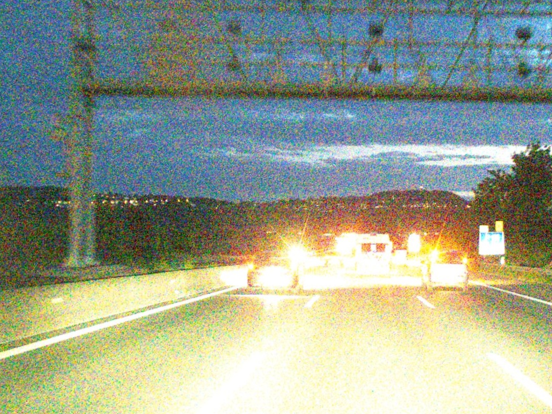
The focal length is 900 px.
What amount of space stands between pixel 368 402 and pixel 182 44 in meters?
15.3

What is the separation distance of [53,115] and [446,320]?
10707 millimetres

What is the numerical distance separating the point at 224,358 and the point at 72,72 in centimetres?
1205

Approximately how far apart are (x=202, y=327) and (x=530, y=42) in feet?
35.2

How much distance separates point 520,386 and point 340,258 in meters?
68.9

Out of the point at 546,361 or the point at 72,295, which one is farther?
the point at 72,295

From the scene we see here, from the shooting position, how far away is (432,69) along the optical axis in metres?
22.3

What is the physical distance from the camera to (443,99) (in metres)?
23.6

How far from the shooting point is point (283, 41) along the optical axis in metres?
22.7

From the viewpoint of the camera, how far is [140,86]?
23.3m

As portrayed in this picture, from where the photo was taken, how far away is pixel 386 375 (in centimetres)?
1121

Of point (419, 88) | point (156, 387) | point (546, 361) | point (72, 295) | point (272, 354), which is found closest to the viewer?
point (156, 387)

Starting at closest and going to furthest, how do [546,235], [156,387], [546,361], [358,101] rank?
[156,387], [546,361], [358,101], [546,235]

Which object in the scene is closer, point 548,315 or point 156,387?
point 156,387

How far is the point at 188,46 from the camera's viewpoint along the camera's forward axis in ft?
79.5

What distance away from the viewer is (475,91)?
73.2 feet

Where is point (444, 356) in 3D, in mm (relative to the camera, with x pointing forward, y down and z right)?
(13179, 2119, 2503)

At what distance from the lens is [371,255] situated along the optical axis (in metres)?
50.3

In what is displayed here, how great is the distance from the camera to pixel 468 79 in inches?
874

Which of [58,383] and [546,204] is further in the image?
[546,204]

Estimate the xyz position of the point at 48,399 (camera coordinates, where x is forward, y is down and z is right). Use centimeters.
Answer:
(945, 188, -231)

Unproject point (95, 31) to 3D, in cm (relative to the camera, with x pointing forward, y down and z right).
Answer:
(2456, -437, -469)

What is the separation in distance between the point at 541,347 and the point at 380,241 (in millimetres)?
35656
